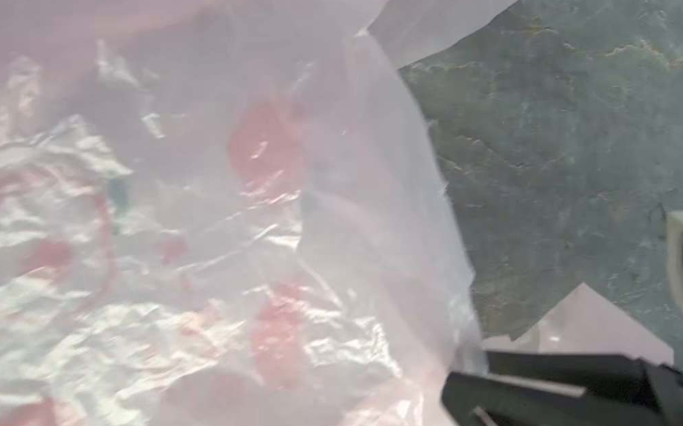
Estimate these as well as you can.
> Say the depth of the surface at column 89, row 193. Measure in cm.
About 20.2 cm.
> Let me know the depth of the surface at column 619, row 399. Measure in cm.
The surface at column 619, row 399 sits about 19.5 cm away.
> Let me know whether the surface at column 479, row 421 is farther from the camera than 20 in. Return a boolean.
false
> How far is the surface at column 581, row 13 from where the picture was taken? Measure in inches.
It's about 14.7 in away.
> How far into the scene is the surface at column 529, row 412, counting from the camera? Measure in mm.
Looks like 183 mm.
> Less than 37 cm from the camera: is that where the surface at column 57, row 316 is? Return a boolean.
true
